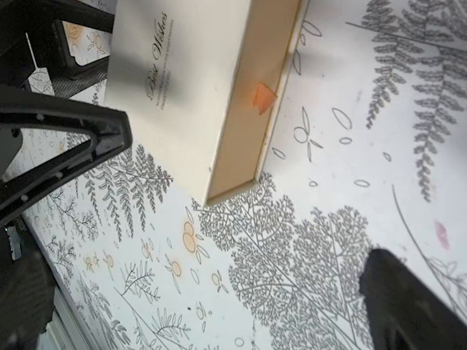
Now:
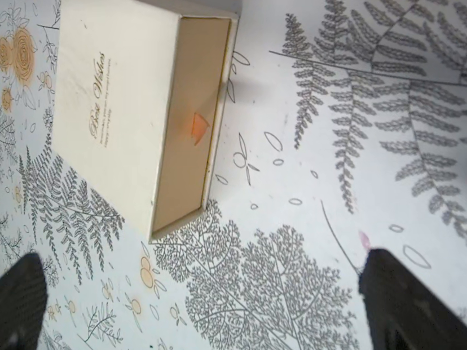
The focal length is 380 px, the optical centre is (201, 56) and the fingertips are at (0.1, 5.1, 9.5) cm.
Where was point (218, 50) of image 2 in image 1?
[288, 18]
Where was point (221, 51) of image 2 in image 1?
[291, 19]
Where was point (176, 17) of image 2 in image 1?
out of view
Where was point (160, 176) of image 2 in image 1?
[221, 142]
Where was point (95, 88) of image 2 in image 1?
[154, 48]
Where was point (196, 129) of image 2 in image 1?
[260, 98]
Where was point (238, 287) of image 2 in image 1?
[288, 263]
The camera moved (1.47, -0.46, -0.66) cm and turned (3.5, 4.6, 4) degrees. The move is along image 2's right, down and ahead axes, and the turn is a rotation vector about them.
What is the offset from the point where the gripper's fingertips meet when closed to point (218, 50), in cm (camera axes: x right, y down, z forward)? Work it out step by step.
Same point in image 1: (288, 18)
Lens distortion: small
With the camera's turn undone = (288, 18) rotated by (-3.5, -4.6, -4) degrees = (254, 37)
Shift in x = 254 − 218 = 36 px
Pixels from centre = 254 − 201 = 53 px
Depth = (focal length × move right − pixels from centre × move ahead) / shift = (380 × 1.47 − 53 × (-0.66)) / 36 = (558.6 − (-34.98)) / 36 = 593.58 / 36 = 16.5 cm
Right of the camera = (x − centre x) × depth / focal length = (218 − 201) × 16.5 / 380 = 0.7 cm
Down from the camera = (y − centre y) × depth / focal length = (50 − 56) × 16.5 / 380 = -0.3 cm
Offset = (right, down, depth) − fingertips = (0.7, -0.3, 16.5) − (0.1, 5.1, 9.5) = (0.6, -5.4, 7.0) cm
If I closed now, would that point be between the fingertips? no
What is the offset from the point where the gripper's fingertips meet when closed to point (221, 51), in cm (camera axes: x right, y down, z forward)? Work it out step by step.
Same point in image 1: (291, 19)
Lens distortion: small
With the camera's turn undone = (291, 19) rotated by (-3.5, -4.6, -4) degrees = (257, 38)
Shift in x = 257 − 221 = 36 px
Pixels from centre = 257 − 201 = 56 px
Depth = (focal length × move right − pixels from centre × move ahead) / shift = (380 × 1.47 − 56 × (-0.66)) / 36 = (558.6 − (-36.96)) / 36 = 595.56 / 36 = 16.5 cm
Right of the camera = (x − centre x) × depth / focal length = (221 − 201) × 16.5 / 380 = 0.9 cm
Down from the camera = (y − centre y) × depth / focal length = (51 − 56) × 16.5 / 380 = -0.2 cm
Offset = (right, down, depth) − fingertips = (0.9, -0.2, 16.5) − (0.1, 5.1, 9.5) = (0.8, -5.3, 7.0) cm
If I closed now, would that point be between the fingertips? no
